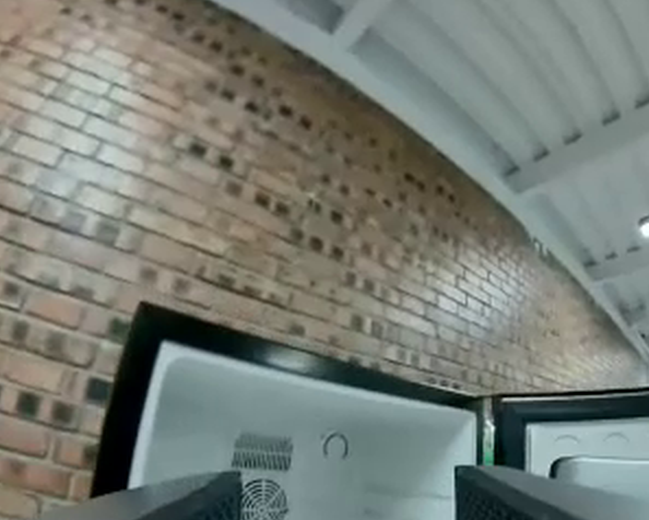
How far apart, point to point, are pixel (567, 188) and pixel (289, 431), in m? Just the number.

2.646

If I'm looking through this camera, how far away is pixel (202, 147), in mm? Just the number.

859

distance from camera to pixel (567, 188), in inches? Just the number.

83.6

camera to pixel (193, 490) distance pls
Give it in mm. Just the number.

69

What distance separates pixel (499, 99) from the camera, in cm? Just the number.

175.4

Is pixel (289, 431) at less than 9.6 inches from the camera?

No.

